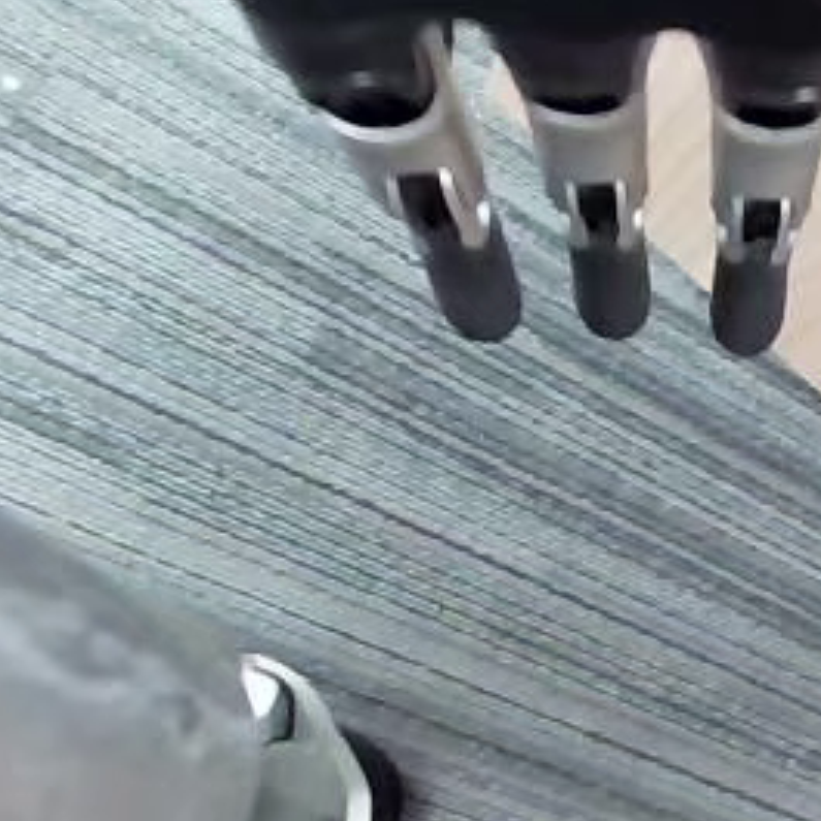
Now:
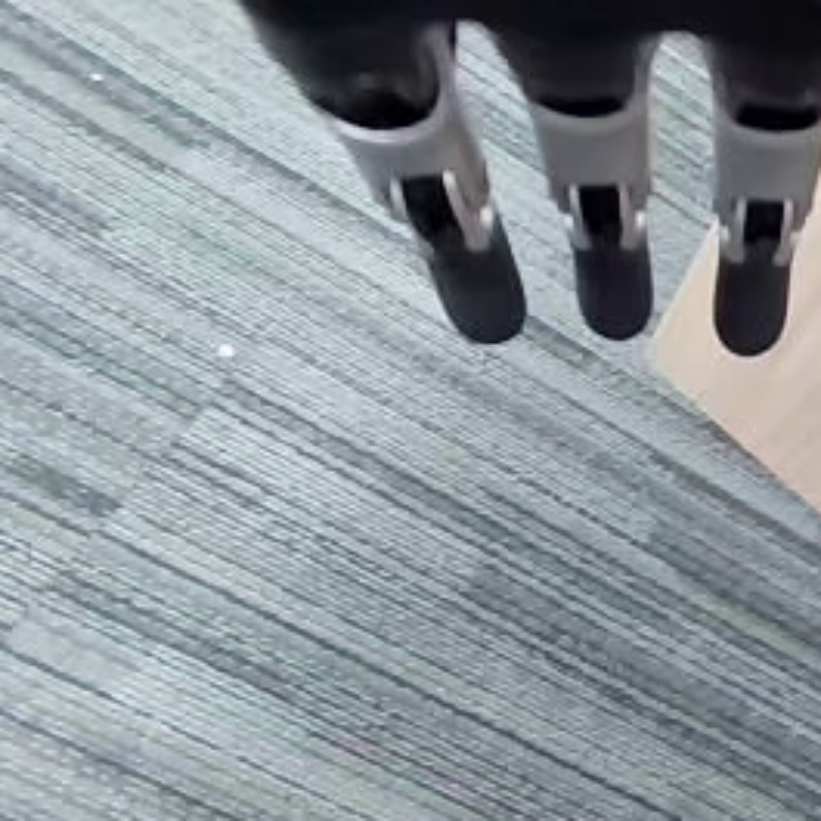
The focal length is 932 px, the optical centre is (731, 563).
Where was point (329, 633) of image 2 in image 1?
[159, 397]
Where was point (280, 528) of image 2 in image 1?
[92, 283]
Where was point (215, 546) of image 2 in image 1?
[20, 303]
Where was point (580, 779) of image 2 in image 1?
[444, 547]
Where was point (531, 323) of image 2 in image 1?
hidden
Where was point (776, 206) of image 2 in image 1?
on the gripper
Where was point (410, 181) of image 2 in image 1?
on the gripper
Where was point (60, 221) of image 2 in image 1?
out of view
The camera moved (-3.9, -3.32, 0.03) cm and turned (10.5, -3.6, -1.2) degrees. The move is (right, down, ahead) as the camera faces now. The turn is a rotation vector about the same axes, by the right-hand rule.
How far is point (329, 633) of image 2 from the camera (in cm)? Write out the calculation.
Match in image 1: (159, 397)
Lens distortion: small
With the camera's turn undone = (159, 397) rotated by (-10.5, 3.6, 1.2) degrees = (247, 562)
Disparity in x = 247 − 329 = -82 px
Pixels from centre = 247 − 731 = -484 px
Depth = (focal length × move right − pixels from centre × move ahead) ÷ disparity = (932 × (-3.9) − (-484) × 0.03) ÷ (-82) = (-3634.8 − (-14.52)) ÷ (-82) = -3620.28 ÷ (-82) = 44.1 cm
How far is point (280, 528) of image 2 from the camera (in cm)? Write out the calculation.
Match in image 1: (92, 283)
Lens distortion: small
With the camera's turn undone = (92, 283) rotated by (-10.5, 3.6, 1.2) degrees = (200, 457)
Disparity in x = 200 − 280 = -80 px
Pixels from centre = 200 − 731 = -531 px
Depth = (focal length × move right − pixels from centre × move ahead) ÷ disparity = (932 × (-3.9) − (-531) × 0.03) ÷ (-80) = (-3634.8 − (-15.93)) ÷ (-80) = -3618.87 ÷ (-80) = 45.2 cm
